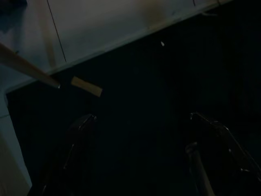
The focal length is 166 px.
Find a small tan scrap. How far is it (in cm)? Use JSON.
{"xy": [86, 86], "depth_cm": 71.8}
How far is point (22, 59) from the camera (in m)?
0.449
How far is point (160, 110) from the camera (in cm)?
67.4
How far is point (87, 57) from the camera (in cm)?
71.6
